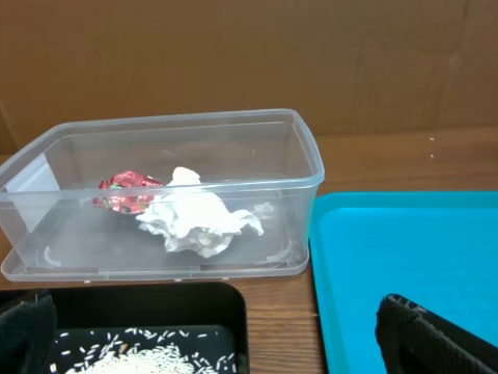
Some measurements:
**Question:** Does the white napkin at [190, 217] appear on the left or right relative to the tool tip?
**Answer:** I'd say left.

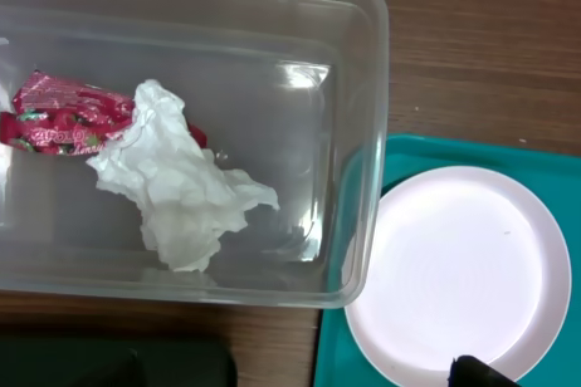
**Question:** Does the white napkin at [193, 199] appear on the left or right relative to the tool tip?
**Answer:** I'd say left.

